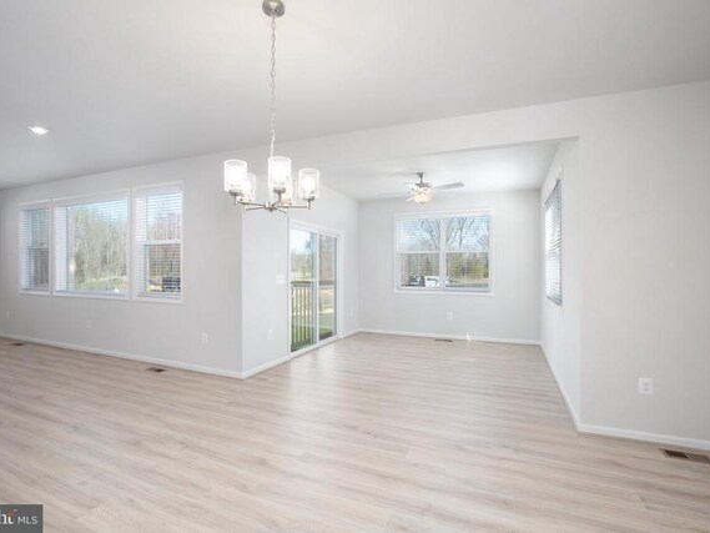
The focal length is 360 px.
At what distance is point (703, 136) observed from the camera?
2632mm

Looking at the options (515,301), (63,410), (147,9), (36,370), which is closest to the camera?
(147,9)

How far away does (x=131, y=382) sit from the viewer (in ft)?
13.4

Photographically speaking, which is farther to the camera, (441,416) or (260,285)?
(260,285)

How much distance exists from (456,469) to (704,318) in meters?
2.13

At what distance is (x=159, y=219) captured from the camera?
492cm

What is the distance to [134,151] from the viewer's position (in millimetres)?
4321

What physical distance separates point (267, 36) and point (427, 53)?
988mm

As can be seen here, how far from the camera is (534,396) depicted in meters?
3.69

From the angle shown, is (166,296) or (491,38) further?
(166,296)

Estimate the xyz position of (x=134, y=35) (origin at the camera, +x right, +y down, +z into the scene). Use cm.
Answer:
(-129, -135, 212)

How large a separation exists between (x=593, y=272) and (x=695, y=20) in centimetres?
167

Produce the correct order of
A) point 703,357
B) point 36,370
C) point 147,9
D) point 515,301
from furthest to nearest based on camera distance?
1. point 515,301
2. point 36,370
3. point 703,357
4. point 147,9

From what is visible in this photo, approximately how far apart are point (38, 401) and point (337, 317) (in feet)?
13.6

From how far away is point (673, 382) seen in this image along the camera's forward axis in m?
2.70

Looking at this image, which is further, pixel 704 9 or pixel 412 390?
pixel 412 390

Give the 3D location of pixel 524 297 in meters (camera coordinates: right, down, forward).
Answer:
(2.91, 0.53, 6.20)

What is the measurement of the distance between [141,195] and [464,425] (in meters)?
4.95

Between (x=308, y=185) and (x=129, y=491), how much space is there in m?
2.15

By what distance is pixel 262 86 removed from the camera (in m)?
2.73

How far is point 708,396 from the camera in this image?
8.60 feet

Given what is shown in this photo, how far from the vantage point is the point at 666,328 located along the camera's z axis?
2708 millimetres

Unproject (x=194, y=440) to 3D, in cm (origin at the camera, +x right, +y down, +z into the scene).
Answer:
(-122, 131, 274)
